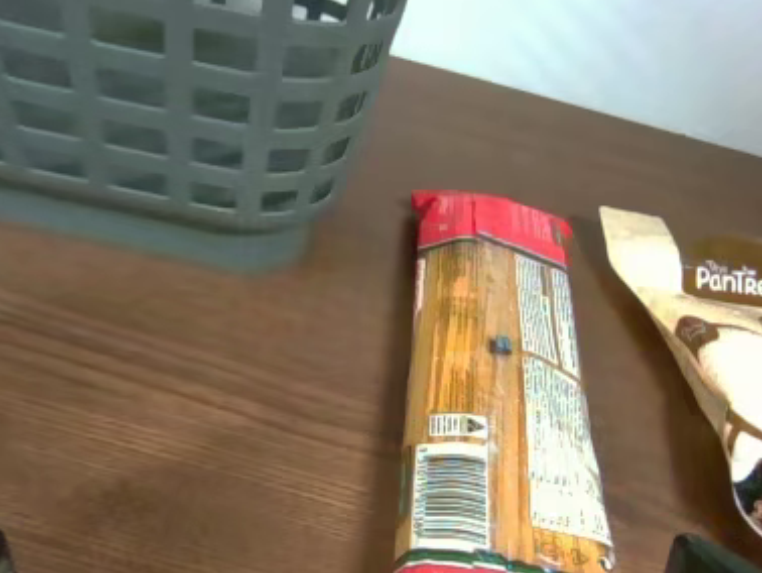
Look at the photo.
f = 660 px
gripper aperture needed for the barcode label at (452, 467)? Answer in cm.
Roughly 2.6 cm.
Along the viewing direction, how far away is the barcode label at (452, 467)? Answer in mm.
It's about 239 mm away.
